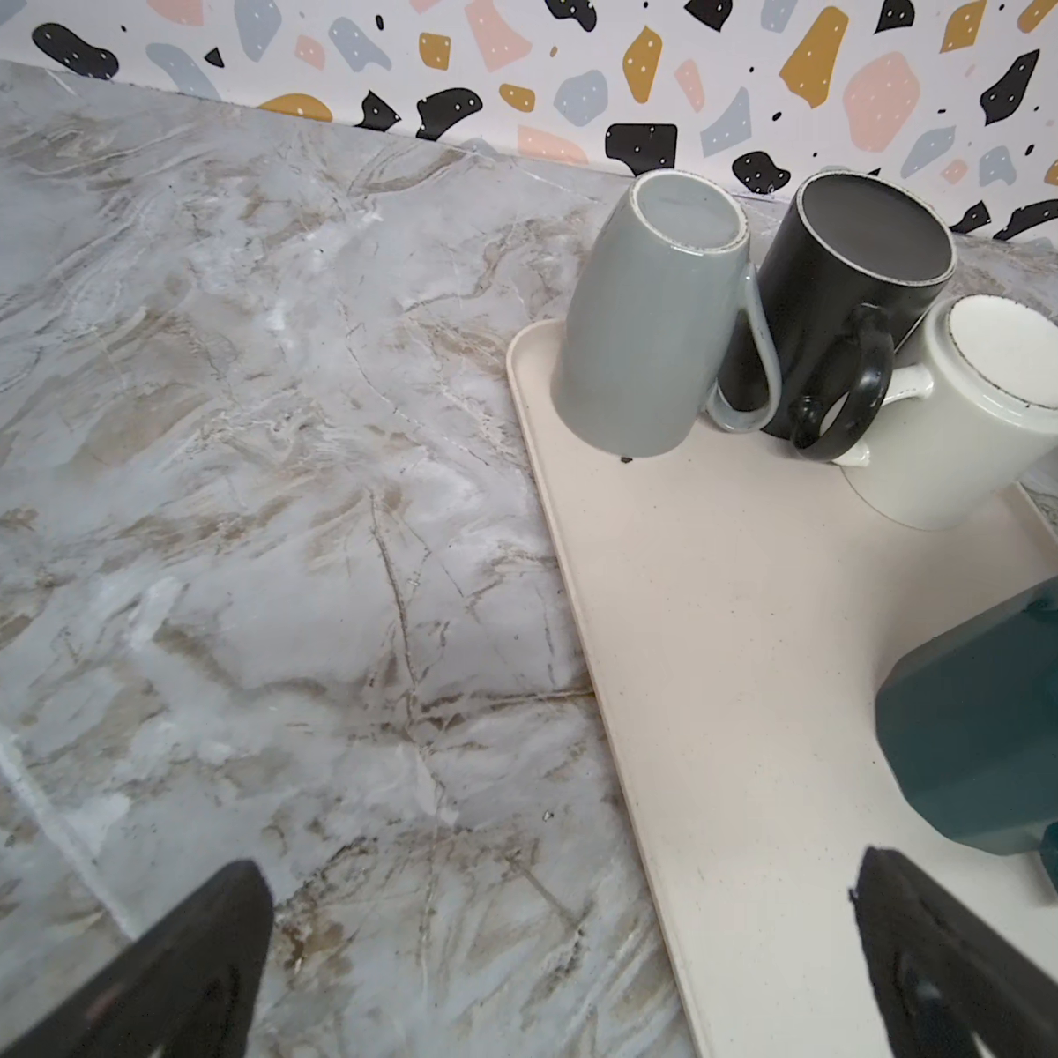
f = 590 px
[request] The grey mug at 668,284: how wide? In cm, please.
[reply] 8.8 cm
